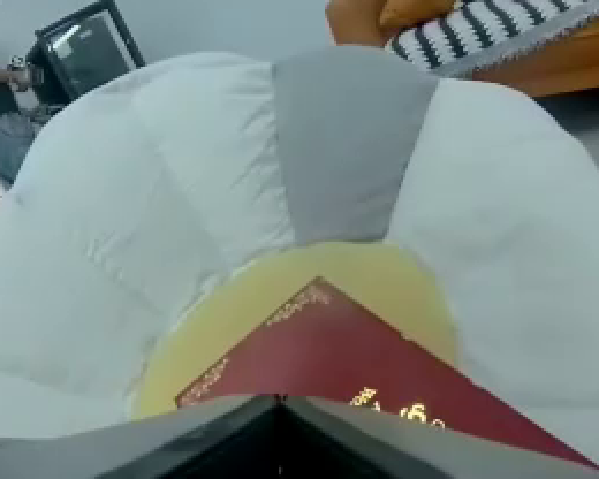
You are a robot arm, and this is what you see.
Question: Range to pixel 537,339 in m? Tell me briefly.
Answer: Depth: 0.242 meters.

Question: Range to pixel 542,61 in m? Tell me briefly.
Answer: Depth: 0.670 meters.

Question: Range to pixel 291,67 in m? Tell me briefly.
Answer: Depth: 0.527 meters.

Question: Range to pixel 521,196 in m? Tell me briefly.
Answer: Depth: 0.301 meters.

